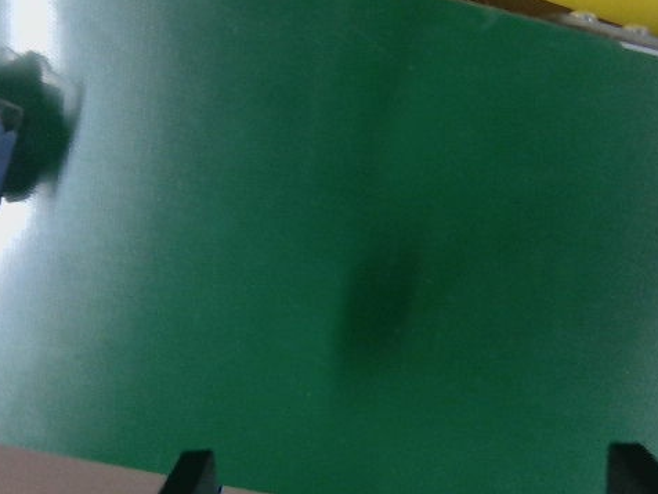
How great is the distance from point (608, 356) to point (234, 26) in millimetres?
142

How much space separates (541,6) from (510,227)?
7.7 centimetres

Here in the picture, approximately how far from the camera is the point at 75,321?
191mm

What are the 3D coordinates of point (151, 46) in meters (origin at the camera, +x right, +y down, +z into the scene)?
(-0.046, -0.052, 0.168)

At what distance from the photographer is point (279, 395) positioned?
0.640 ft

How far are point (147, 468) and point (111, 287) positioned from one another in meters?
0.06

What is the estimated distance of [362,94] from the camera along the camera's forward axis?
0.17 metres

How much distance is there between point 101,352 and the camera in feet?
0.63

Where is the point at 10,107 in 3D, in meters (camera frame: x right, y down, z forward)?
(-0.085, -0.037, 0.173)

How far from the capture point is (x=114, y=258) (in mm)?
185

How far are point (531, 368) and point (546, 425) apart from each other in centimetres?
2.0

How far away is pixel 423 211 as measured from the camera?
6.97 inches

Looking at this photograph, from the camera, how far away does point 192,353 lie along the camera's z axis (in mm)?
192

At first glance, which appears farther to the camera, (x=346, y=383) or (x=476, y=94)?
(x=346, y=383)

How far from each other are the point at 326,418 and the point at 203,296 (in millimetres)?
53

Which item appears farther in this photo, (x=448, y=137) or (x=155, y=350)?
(x=155, y=350)

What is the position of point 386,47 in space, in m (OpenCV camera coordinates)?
(0.015, -0.052, 0.165)

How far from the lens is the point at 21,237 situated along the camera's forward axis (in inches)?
7.25

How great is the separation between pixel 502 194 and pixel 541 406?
6.7 cm

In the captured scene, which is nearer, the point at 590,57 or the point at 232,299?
the point at 590,57

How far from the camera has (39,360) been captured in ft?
0.64
